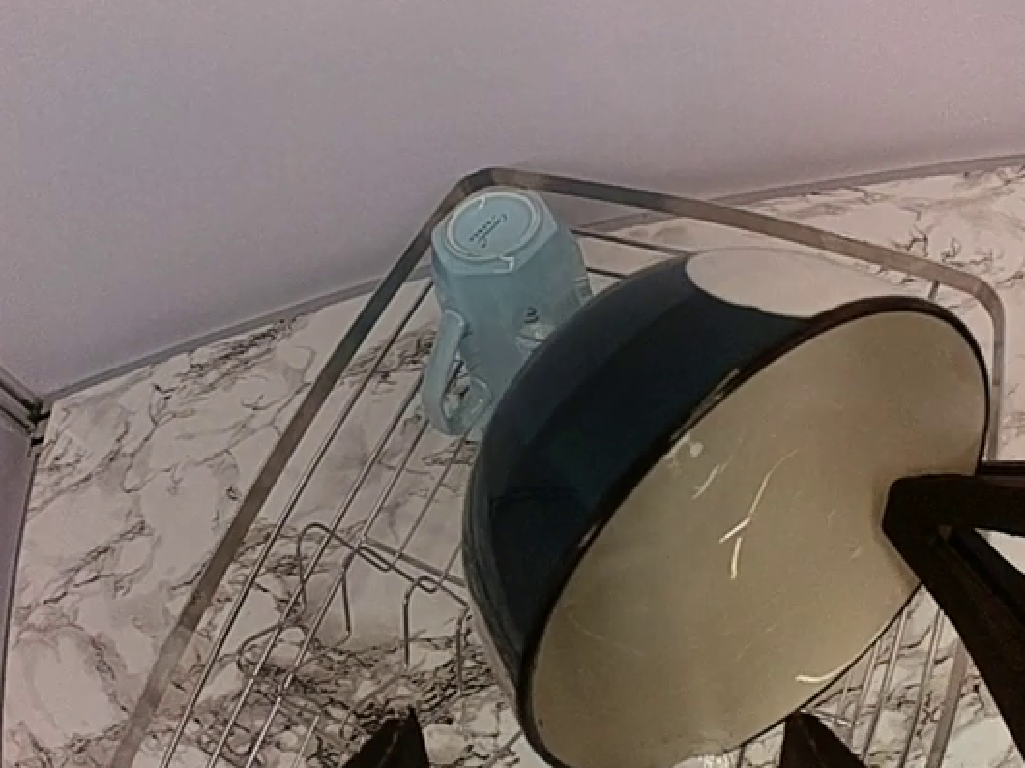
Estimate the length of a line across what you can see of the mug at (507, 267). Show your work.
Physical size ≈ 9.7 cm
Opposite edges: (426, 367), (551, 214)
Size in pixels = √((551 − 426)² + (367 − 214)²) = 198 px
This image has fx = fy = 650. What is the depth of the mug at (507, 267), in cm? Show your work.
Depth = focal length × physical size / size in pixels = 650 × 9.7 / 198 = 31.8 cm
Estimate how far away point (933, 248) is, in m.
0.44
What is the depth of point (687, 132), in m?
0.45
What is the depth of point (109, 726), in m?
0.32
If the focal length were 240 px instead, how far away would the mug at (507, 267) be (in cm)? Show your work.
Depth = focal length × physical size / size in pixels = 240 × 9.7 / 198 = 11.8 cm
